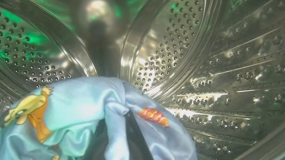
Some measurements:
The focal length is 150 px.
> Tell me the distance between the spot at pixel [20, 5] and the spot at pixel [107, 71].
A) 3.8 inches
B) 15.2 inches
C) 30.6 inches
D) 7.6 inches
D)
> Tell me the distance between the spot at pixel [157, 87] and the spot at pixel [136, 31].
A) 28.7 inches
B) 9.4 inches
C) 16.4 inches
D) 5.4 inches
D)
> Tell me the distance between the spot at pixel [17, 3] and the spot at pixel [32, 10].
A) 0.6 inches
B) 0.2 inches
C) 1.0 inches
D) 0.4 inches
C)
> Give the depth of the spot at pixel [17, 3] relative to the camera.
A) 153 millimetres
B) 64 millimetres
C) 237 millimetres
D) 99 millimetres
C)
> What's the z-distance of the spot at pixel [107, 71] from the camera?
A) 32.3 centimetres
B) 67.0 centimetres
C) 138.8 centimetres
A)
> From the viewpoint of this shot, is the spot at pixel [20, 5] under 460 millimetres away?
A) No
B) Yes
B)
